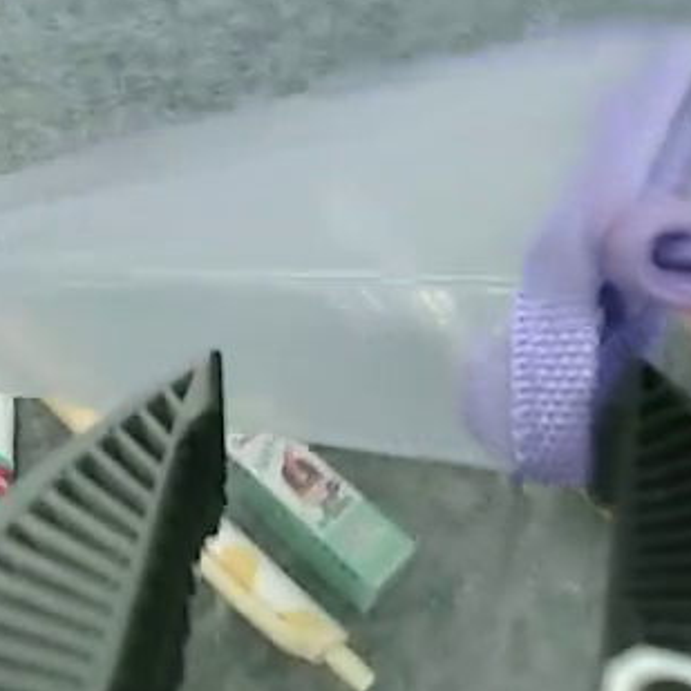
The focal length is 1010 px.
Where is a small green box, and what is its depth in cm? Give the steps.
Position in the image: (287, 486)
Endpoints: (282, 542), (340, 474)
Span in pixels = √((340 − 282)² + (542 − 474)²) = 89 px
Physical span ≈ 2.2 cm
Distance = focal length × physical span ÷ span in pixels = 1010 × 2.2 ÷ 89 = 25.0 cm
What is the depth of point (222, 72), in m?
0.380
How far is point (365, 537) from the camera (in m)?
0.244
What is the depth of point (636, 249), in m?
0.107
